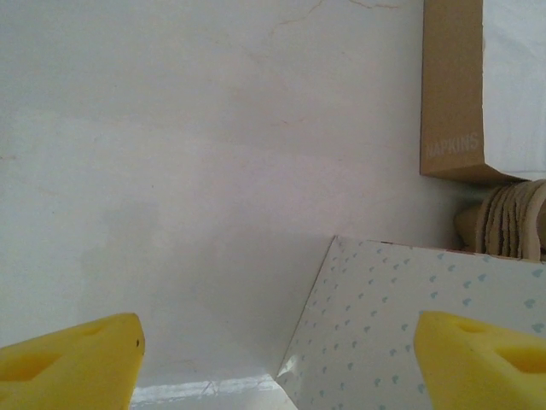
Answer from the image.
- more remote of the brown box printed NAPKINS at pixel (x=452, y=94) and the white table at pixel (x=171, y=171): brown box printed NAPKINS
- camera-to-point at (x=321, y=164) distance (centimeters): 24.9
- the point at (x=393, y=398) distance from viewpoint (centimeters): 13.9
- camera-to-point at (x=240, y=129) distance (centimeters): 22.7
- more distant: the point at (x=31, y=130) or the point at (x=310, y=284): point at (x=310, y=284)
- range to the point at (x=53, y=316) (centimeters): 18.2
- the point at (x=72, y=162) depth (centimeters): 18.9
